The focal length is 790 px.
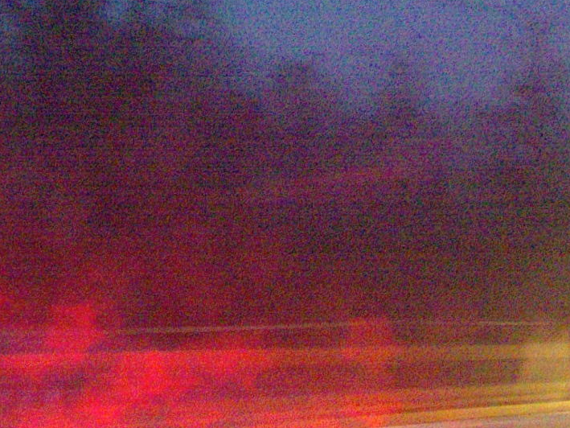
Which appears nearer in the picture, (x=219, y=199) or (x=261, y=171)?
(x=219, y=199)

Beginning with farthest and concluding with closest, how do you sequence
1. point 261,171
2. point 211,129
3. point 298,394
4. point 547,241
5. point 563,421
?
point 547,241 → point 261,171 → point 211,129 → point 563,421 → point 298,394

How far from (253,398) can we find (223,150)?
21.0m

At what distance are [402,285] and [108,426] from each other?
23.5m

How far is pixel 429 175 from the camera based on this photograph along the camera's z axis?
46.9m

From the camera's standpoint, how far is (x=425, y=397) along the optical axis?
9.16ft

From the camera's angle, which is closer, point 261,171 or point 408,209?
point 261,171

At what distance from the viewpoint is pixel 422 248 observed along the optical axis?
4622 cm

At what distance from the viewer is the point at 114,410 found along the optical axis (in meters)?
2.19

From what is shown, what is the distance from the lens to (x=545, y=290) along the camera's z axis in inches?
1281

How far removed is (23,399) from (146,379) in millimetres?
384

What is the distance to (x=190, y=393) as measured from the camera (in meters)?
2.31

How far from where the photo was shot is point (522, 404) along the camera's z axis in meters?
7.80

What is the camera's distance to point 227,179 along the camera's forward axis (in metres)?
23.3

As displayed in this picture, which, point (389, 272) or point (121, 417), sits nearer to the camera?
point (121, 417)

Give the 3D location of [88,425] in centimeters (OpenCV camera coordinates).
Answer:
(-55, 57, 214)

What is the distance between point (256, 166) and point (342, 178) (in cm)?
330

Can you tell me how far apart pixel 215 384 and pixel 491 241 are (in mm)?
38535

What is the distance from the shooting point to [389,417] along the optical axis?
2.69 metres

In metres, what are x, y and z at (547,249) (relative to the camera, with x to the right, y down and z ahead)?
(11.69, 1.61, 36.55)

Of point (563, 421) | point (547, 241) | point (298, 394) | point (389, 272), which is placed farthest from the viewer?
point (547, 241)

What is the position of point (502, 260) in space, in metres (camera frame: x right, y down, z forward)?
(10.61, 2.26, 39.85)

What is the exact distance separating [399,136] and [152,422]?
1846 inches
